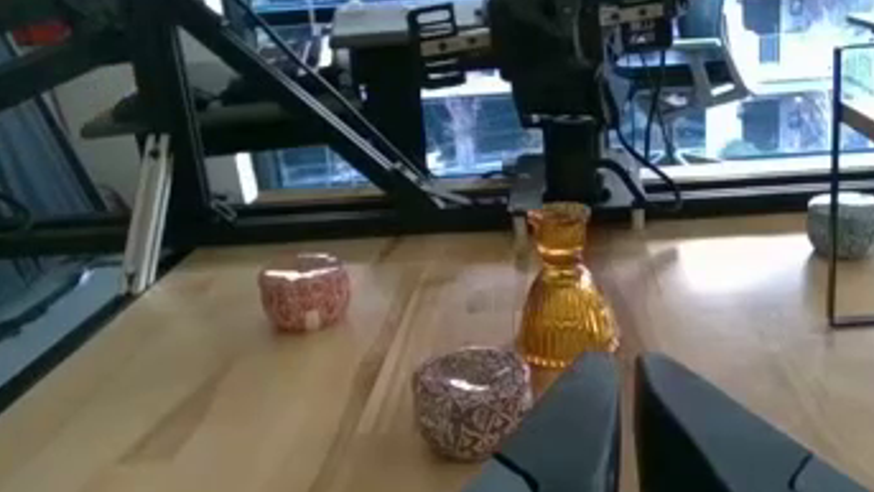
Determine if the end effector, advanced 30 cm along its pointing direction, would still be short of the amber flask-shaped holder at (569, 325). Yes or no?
yes

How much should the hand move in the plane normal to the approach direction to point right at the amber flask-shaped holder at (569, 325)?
0.5 cm to the left and 17.4 cm down

